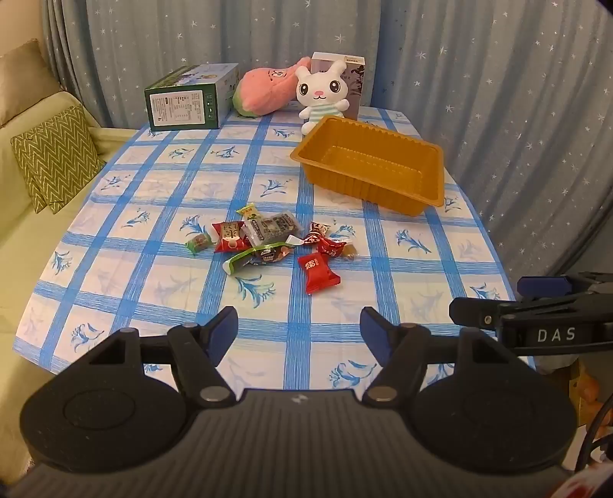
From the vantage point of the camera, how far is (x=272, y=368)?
0.30m

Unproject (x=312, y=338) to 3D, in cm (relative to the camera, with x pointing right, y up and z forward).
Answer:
(1.5, -11.5, 33.2)

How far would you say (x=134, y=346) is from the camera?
2.87 inches

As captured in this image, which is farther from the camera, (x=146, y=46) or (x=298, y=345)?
(x=146, y=46)

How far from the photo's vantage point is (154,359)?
0.08 metres

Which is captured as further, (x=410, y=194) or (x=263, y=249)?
(x=410, y=194)

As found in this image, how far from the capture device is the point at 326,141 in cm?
60.1

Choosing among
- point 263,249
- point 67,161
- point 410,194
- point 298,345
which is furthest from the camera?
point 67,161

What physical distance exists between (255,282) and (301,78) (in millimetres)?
510

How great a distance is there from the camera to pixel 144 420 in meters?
0.05

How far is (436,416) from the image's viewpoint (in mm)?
48

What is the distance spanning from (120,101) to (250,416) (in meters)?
1.55

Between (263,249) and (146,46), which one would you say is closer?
(263,249)

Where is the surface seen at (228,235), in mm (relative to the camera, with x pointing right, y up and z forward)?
(-101, 10, 398)

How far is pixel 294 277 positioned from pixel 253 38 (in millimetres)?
839

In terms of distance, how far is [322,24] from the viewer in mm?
676

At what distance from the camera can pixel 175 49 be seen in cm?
84.5

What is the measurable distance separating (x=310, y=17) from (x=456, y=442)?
101.3 cm

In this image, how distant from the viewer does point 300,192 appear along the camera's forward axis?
517 millimetres

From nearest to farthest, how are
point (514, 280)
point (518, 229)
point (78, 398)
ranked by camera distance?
point (78, 398) < point (518, 229) < point (514, 280)

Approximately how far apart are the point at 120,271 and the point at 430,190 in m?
0.54

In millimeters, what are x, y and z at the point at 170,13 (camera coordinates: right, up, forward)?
(-485, 864, 732)

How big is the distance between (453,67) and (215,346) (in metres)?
0.97
